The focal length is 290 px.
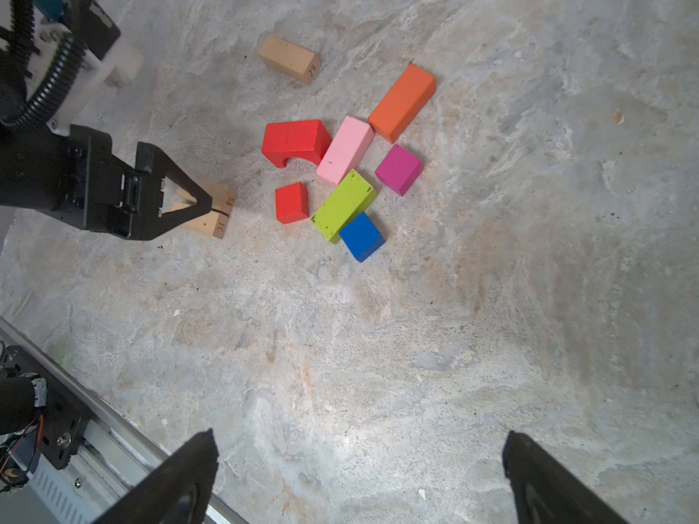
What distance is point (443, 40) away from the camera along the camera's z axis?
290 mm

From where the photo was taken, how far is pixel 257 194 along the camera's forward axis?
0.334 m

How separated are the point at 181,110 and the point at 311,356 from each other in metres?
0.356

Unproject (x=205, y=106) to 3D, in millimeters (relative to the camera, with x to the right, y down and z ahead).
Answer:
(-183, -183, 395)

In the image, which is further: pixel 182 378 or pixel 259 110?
pixel 259 110

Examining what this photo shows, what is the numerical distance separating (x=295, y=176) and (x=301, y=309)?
5.26 inches

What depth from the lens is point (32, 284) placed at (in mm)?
460

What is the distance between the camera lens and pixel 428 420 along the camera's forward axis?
0.738 ft

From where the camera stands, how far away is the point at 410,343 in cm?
24.2

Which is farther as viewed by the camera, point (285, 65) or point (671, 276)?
point (285, 65)

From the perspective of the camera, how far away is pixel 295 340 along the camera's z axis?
0.281 meters

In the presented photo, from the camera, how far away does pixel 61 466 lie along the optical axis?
0.348m

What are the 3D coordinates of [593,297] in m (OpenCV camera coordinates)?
(0.174, 0.024, 0.203)

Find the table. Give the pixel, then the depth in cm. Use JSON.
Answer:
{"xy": [544, 272], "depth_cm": 21.8}

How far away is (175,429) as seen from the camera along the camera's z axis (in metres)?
0.311

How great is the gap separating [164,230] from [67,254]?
0.298 meters

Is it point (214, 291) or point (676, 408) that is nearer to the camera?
point (676, 408)

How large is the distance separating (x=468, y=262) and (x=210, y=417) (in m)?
0.289
